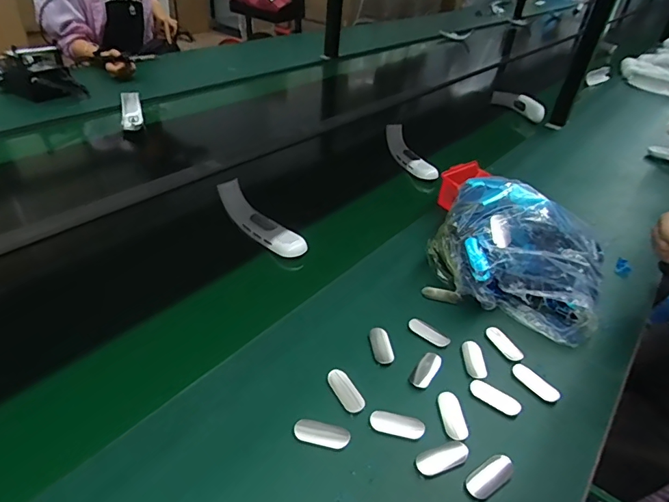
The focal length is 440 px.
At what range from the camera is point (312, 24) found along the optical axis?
215.9cm

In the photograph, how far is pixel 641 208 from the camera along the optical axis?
90.1 centimetres

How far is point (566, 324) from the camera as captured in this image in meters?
0.614

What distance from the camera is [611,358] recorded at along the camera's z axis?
59.5 centimetres

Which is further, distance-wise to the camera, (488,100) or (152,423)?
(488,100)

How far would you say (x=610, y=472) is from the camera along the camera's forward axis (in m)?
0.667

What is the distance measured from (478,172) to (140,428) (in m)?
0.713

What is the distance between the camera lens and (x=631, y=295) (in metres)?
0.670

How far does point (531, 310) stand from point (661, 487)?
1.067ft

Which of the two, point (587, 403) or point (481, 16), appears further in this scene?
point (481, 16)

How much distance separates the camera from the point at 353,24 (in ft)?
7.629

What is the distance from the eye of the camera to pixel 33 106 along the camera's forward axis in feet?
3.558

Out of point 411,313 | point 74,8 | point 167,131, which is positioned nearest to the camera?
point 411,313

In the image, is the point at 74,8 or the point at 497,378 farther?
the point at 74,8

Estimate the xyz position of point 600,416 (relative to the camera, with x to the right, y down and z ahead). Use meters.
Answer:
(0.315, 0.196, 0.515)

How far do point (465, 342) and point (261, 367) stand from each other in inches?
10.44

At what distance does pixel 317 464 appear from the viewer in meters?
0.439

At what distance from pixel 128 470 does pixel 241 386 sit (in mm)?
133

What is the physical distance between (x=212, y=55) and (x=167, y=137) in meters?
0.408

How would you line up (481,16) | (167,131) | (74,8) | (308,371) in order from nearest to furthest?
(308,371) → (74,8) → (167,131) → (481,16)

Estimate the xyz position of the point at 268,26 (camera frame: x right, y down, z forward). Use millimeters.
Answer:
(-360, -1226, 2382)

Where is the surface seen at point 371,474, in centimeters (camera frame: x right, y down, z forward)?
(3.7, 22.3, 43.6)
